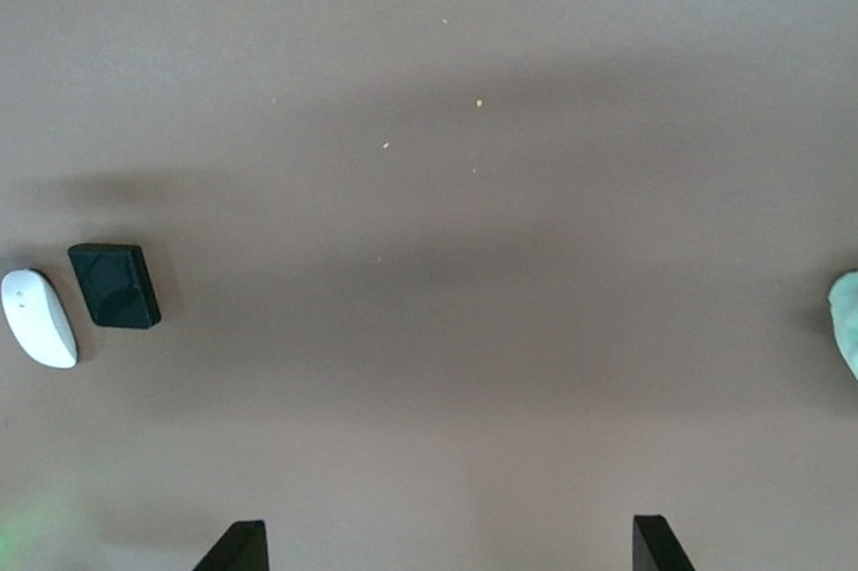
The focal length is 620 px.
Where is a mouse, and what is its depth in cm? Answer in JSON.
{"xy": [39, 317], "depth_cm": 62.9}
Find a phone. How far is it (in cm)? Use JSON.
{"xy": [114, 283], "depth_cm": 58.3}
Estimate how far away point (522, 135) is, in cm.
45.4
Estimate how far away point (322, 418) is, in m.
0.62
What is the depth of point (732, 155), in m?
0.43
